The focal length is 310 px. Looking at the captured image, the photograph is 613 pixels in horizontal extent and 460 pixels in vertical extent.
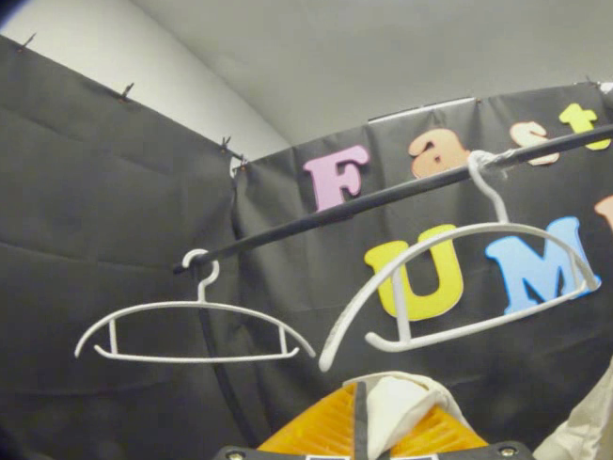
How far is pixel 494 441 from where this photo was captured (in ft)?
1.771

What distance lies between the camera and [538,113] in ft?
2.652

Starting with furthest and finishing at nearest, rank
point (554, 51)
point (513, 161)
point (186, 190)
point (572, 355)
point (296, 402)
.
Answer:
point (554, 51)
point (186, 190)
point (296, 402)
point (572, 355)
point (513, 161)

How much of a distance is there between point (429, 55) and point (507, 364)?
2.279 metres

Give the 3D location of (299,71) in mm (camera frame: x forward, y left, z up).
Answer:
(2003, 112, 1364)

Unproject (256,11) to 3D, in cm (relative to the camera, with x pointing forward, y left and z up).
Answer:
(145.3, 42.9, 159.1)

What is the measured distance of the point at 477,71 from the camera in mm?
1799

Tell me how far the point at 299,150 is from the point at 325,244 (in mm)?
540

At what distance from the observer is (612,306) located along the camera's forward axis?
0.488 meters

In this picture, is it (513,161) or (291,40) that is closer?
(513,161)

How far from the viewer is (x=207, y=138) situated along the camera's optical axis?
1311mm

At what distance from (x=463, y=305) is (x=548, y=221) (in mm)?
404

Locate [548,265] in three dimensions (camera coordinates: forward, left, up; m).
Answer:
(0.658, -0.692, -0.124)

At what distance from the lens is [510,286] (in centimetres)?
70.8

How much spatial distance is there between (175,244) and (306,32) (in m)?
1.756

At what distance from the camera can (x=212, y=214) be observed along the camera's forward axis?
1.186 meters

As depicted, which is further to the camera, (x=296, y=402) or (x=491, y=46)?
(x=491, y=46)

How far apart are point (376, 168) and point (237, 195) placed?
640 millimetres

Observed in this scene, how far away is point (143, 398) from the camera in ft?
2.030

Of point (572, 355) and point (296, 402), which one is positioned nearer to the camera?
point (572, 355)

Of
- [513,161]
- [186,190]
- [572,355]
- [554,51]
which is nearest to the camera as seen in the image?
[513,161]

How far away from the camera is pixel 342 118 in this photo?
2544 mm

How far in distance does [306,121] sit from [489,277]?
228.9cm
